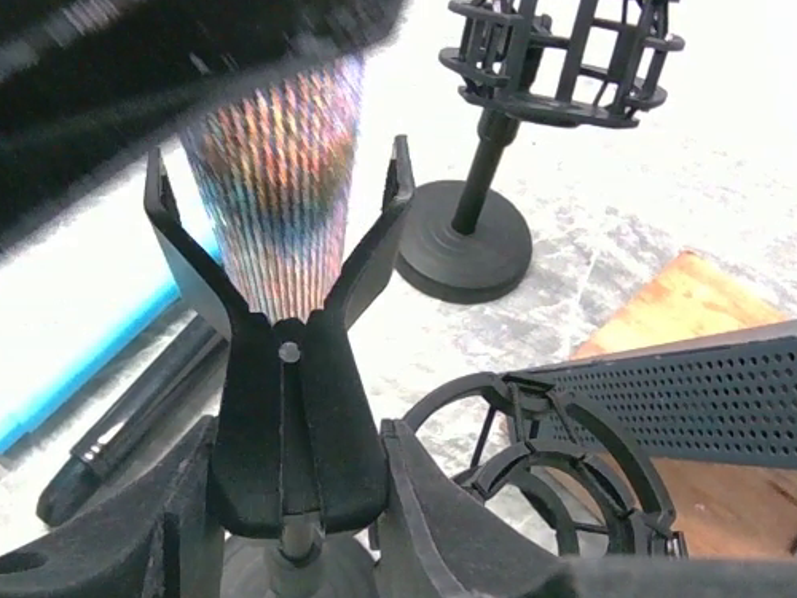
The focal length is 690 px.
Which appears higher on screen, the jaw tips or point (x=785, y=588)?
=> the jaw tips
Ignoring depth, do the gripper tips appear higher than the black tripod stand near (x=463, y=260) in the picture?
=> no
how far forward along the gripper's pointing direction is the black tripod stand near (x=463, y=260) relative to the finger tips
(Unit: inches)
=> 11.3
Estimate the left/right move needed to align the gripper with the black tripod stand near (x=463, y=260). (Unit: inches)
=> 3.9 right
